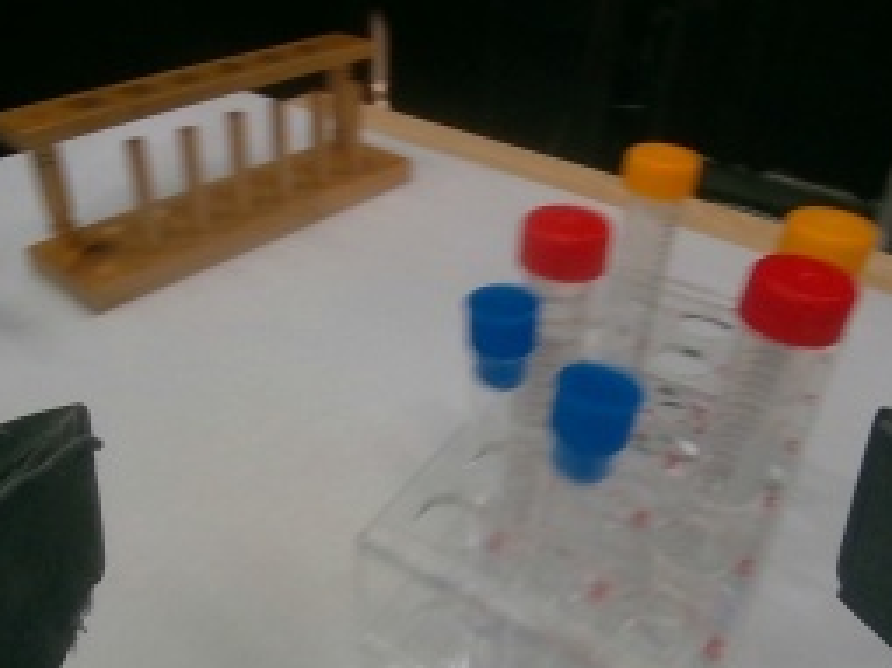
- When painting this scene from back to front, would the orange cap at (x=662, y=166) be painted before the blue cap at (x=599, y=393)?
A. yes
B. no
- A
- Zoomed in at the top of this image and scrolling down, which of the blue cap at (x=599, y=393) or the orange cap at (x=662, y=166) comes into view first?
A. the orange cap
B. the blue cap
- A
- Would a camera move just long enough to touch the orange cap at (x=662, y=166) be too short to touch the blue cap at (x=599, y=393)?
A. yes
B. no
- B
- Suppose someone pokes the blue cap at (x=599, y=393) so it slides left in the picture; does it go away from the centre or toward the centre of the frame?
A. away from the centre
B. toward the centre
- B
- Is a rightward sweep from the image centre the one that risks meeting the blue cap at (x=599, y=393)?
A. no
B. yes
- B
